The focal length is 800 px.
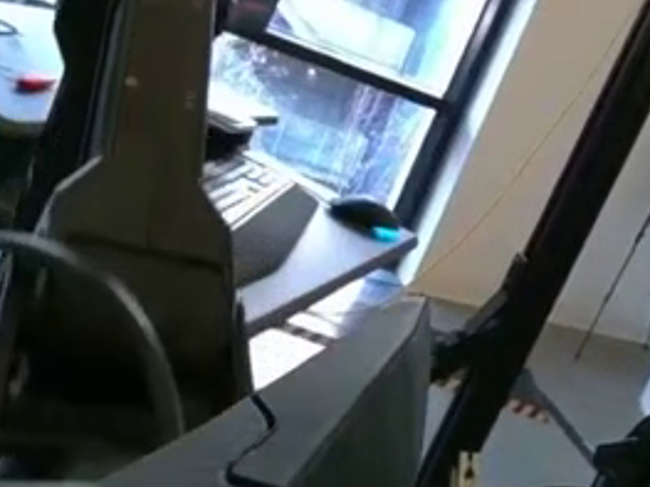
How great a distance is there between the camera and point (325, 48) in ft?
11.117

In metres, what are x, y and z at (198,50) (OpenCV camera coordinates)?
(-0.054, -0.086, 0.370)

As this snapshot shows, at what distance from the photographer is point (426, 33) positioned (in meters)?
3.446

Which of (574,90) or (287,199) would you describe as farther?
(574,90)

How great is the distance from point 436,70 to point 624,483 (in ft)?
9.551

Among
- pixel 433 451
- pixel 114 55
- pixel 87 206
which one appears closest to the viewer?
pixel 87 206

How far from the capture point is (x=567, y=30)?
321.5 cm

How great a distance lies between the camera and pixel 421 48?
3470 mm

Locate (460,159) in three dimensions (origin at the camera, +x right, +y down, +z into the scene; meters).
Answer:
(0.587, -0.363, 3.410)

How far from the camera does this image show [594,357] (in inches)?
148.00

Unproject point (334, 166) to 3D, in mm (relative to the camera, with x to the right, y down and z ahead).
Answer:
(57, -341, 3601)

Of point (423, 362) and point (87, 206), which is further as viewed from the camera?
point (87, 206)

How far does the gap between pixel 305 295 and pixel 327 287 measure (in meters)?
0.066

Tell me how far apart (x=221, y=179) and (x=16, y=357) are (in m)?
0.943

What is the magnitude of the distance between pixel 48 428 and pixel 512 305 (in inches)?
17.58

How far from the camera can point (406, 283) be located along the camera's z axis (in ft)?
11.770

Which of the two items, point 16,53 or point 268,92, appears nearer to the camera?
point 16,53

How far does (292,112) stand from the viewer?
3468 mm

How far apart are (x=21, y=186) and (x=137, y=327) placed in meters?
0.768

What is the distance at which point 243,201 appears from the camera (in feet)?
3.803

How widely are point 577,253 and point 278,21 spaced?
2882 millimetres

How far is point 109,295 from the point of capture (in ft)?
0.899

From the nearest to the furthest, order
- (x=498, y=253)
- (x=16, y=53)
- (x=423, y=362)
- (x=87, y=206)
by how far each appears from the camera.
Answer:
(x=423, y=362), (x=87, y=206), (x=16, y=53), (x=498, y=253)
